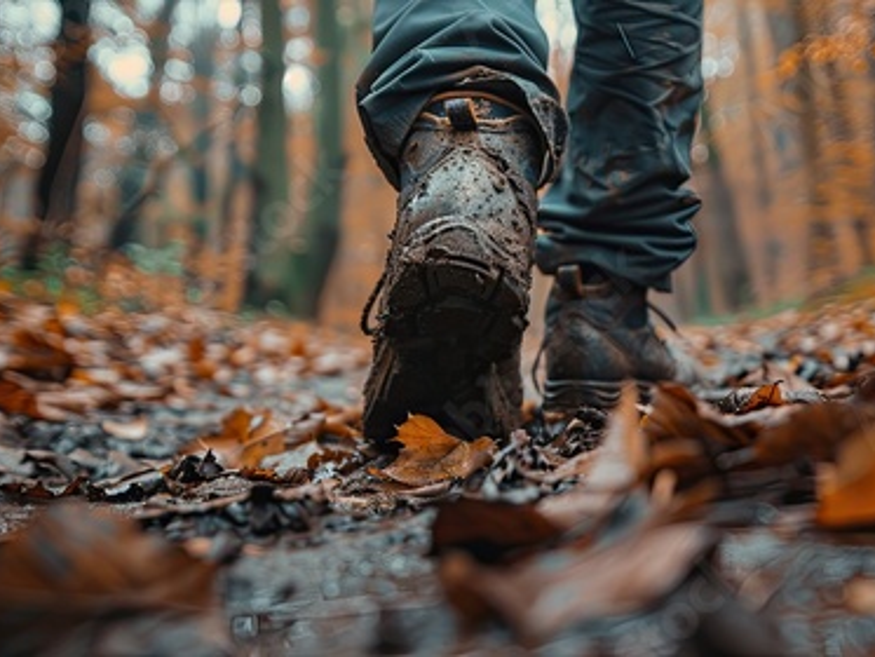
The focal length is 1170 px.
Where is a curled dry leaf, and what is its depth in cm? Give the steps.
Location: (578, 580)
Opposite edges: (453, 604), (711, 547)
Apparent span = √((711 − 453)² + (604 − 547)²) = 264 px
True span ≈ 9.8 cm
Depth = focal length × true span ÷ apparent span = 1170 × 9.8 ÷ 264 = 43.4 cm
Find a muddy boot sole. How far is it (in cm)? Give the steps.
Location: (449, 350)
Opposite edges: (432, 416), (472, 259)
Apparent span = √((472 − 432)² + (416 − 259)²) = 162 px
True span ≈ 11.3 cm
Depth = focal length × true span ÷ apparent span = 1170 × 11.3 ÷ 162 = 81.6 cm
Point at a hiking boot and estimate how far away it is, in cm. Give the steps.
Location: (456, 273)
Opposite edges: (437, 421), (482, 95)
Apparent span = √((482 − 437)² + (421 − 95)²) = 329 px
True span ≈ 22.2 cm
Depth = focal length × true span ÷ apparent span = 1170 × 22.2 ÷ 329 = 78.9 cm
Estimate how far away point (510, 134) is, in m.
0.809
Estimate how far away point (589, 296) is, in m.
1.047
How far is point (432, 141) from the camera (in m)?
0.799
